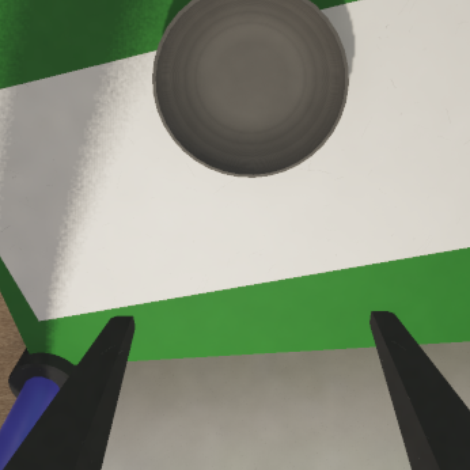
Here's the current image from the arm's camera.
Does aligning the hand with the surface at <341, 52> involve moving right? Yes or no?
Yes.
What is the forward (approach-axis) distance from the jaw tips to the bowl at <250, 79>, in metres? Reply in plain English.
Along the gripper's pointing direction, the bowl at <250, 79> lies ahead of the fingertips by 0.288 metres.
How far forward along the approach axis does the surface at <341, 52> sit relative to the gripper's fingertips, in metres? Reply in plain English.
The surface at <341, 52> lies ahead of the gripper tips, along the gripper axis, by 0.254 metres.
